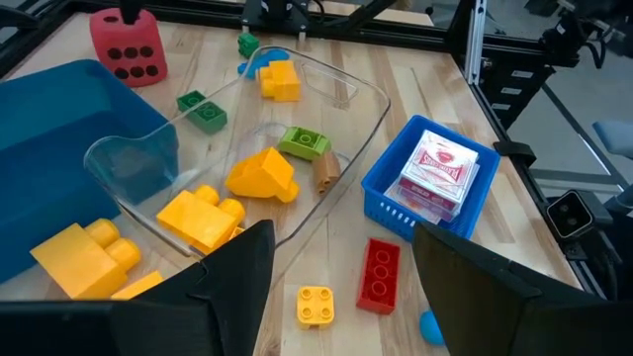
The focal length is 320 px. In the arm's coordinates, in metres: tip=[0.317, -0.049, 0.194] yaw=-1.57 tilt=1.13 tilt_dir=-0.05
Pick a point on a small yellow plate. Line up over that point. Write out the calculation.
Small yellow plate: at (316, 304)
Going straight down, the gripper lands: below the picture
Offset right in the picture ≈ 0.006 m
Offset up in the picture ≈ 0.054 m
Picture right, in the arm's axes = (cos(yaw), sin(yaw)) = (cos(-1.57), sin(-1.57)) = (0.001, -1.000)
Picture up, in the arm's axes = (-sin(yaw), cos(yaw)) = (1.000, 0.001)
Move = offset right × picture right + offset up × picture up = 0.006 × (0.001, -1.000) + 0.054 × (1.000, 0.001) = (0.054, -0.006) m
Target = tip + move = (0.317, -0.049) + (0.054, -0.006) = (0.371, -0.055) m
Length of the move = √(0.054² + (-0.006)²) = 0.054 m
Lined up before the move (within 0.02 m)? 0.054 ≥ 0.02, so no
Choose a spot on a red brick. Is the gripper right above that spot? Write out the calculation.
Red brick: at (379, 274)
Going straight down, the gripper lands: below the picture
Offset right in the picture ≈ 0.067 m
Offset up in the picture ≈ 0.086 m
Picture right, in the arm's axes = (cos(yaw), sin(yaw)) = (cos(-1.57), sin(-1.57)) = (0.001, -1.000)
Picture up, in the arm's axes = (-sin(yaw), cos(yaw)) = (1.000, 0.001)
Move = offset right × picture right + offset up × picture up = 0.067 × (0.001, -1.000) + 0.086 × (1.000, 0.001) = (0.086, -0.067) m
Target = tip + move = (0.317, -0.049) + (0.086, -0.067) = (0.403, -0.116) m
Length of the move = √(0.086² + (-0.067)²) = 0.109 m
Lined up (within 0.02 m)? 0.109 ≥ 0.02, so no
